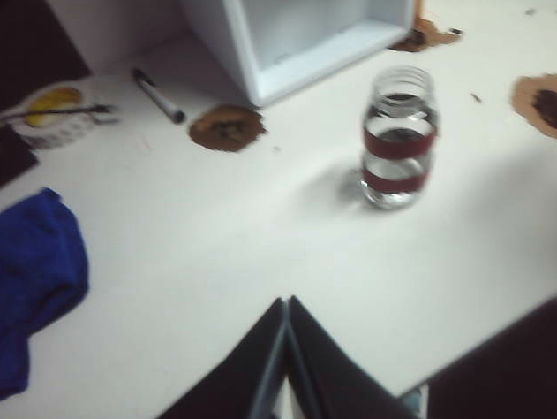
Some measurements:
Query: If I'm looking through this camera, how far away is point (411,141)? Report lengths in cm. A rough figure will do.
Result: about 32 cm
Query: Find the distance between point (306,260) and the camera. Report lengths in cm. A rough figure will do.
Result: about 39 cm
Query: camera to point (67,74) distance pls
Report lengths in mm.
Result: about 650 mm
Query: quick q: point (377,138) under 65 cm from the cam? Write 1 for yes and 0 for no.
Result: 1
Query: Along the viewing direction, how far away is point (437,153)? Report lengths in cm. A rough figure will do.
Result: about 43 cm
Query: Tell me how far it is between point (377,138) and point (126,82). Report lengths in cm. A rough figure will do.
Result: about 45 cm
